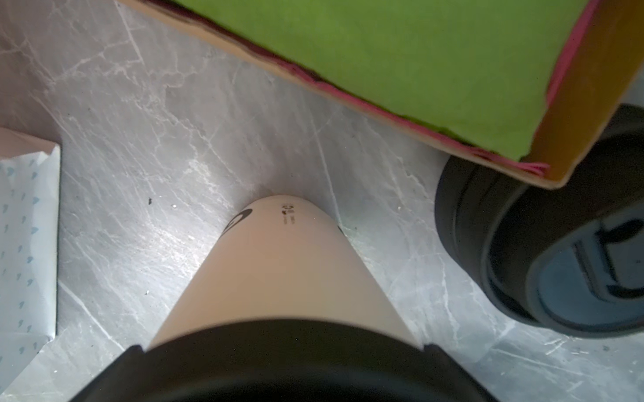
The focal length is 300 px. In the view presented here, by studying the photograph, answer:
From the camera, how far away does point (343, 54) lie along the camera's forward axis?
0.087 meters

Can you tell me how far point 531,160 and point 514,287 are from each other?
47 mm

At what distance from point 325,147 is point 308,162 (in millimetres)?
11

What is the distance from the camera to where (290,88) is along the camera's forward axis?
135 mm

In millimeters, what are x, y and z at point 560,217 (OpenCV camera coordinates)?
(78, 5, 110)

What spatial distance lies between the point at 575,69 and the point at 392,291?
0.391 feet

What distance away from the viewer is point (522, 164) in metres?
0.100

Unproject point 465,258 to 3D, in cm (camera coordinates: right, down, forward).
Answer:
(6.3, 2.4, 14.4)

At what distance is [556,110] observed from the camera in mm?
108

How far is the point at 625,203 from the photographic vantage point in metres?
0.100

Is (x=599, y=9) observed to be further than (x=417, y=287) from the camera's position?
No

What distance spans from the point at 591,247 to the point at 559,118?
0.044 meters

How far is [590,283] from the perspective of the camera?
0.123 metres

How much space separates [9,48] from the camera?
0.371 ft

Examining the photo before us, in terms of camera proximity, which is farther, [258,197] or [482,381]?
[482,381]

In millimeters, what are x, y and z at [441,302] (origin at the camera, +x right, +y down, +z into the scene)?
(66, 54, 182)

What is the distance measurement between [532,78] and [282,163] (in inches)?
3.83

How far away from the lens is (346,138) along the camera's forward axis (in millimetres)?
145

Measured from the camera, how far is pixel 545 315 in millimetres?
128

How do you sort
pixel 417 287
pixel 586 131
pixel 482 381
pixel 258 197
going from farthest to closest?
1. pixel 482 381
2. pixel 417 287
3. pixel 258 197
4. pixel 586 131

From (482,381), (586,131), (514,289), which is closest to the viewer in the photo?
(586,131)

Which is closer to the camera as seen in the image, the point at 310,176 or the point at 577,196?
the point at 577,196

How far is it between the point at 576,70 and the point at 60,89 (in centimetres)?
20.3
